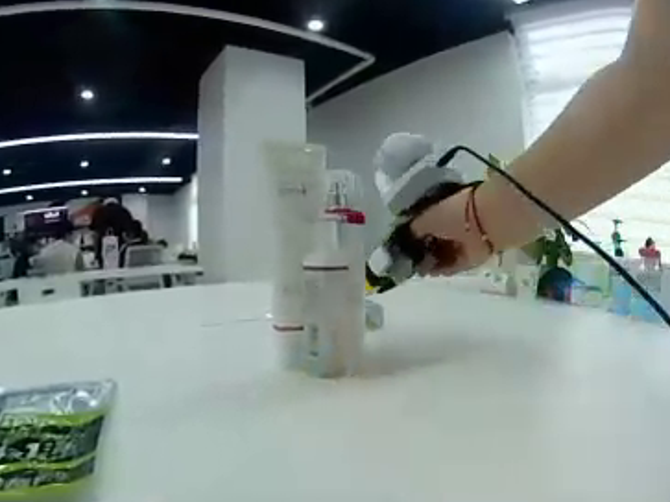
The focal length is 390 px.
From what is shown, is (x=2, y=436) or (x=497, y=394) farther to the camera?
(x=497, y=394)

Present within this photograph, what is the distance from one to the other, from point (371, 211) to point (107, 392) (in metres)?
3.202

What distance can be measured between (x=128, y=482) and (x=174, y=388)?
0.399 ft

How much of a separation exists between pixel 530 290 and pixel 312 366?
800mm

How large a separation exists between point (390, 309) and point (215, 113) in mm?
2765

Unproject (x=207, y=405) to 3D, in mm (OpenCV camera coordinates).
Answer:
(-78, 94, 218)

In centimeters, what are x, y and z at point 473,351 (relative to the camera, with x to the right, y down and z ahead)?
(14.1, 9.4, 36.5)

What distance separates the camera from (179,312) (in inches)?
22.86

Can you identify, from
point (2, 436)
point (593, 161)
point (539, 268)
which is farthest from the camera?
point (539, 268)

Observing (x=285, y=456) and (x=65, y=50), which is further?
(x=65, y=50)

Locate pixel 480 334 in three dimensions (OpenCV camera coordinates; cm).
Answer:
(17.9, 9.3, 44.4)

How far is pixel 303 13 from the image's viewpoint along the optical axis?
8.236ft

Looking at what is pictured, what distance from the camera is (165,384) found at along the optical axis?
0.250 metres

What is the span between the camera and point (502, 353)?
1.188ft

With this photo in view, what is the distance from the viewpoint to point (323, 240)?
0.986 feet

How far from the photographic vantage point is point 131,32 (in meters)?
2.416

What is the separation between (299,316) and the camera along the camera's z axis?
11.87 inches

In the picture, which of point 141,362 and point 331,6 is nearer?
point 141,362

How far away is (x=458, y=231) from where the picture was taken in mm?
355

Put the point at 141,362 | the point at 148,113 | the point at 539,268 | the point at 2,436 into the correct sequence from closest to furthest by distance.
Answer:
the point at 2,436 → the point at 141,362 → the point at 539,268 → the point at 148,113

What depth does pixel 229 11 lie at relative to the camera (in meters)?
2.323

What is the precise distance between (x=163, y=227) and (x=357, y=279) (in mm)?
5580

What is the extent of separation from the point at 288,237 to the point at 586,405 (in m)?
0.257
